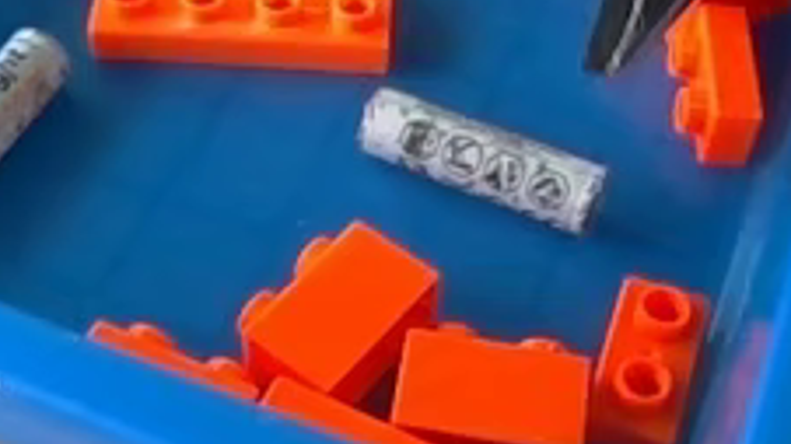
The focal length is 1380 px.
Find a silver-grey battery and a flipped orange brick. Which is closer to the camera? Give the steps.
Silver-grey battery: at (456, 152), depth ≈ 24.9 cm
Flipped orange brick: at (323, 333), depth ≈ 22.2 cm
Comparison: 22.2 < 24.9
Closer: flipped orange brick
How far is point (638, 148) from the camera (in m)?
0.261
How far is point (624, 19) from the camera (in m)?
0.232
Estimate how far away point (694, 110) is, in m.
0.254
